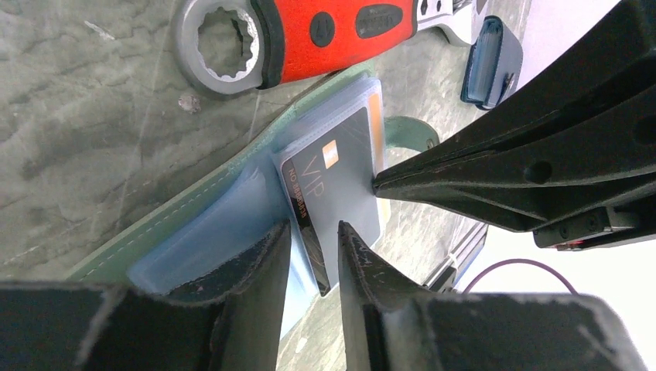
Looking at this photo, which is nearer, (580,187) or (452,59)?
(580,187)

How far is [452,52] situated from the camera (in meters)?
0.26

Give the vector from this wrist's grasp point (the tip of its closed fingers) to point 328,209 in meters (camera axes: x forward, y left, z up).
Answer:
(0.009, -0.007, 0.007)

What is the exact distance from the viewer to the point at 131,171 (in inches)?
3.94

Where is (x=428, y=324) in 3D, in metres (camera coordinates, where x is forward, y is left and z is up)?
(0.032, -0.010, -0.013)

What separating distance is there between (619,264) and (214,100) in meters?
0.61

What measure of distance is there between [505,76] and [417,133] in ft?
0.59

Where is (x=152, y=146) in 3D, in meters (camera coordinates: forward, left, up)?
(0.103, 0.054, 0.013)

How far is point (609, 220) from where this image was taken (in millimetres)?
124

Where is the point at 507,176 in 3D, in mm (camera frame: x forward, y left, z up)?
(127, -69, 4)

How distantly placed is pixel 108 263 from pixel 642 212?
0.604 feet

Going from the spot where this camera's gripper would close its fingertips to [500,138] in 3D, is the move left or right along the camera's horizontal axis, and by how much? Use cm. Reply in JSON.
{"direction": "right", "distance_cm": 7.4}

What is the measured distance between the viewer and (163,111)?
103mm

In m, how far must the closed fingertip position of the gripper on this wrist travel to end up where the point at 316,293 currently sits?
0.05

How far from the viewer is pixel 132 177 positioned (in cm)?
10.1

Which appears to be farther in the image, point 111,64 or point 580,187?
point 580,187

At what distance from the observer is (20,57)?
2.94 inches

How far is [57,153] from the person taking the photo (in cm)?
8.5

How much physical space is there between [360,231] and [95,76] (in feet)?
0.45

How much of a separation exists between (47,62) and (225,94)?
4.5 centimetres

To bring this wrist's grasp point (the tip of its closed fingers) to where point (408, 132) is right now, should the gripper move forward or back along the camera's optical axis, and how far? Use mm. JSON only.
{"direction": "forward", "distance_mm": 55}

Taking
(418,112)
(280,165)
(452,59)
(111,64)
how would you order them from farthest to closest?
(452,59) > (418,112) > (280,165) > (111,64)

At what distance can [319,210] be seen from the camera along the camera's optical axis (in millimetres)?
154

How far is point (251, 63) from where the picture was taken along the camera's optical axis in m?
0.11

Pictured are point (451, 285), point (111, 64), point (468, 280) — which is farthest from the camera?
point (468, 280)

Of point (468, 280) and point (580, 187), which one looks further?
point (468, 280)
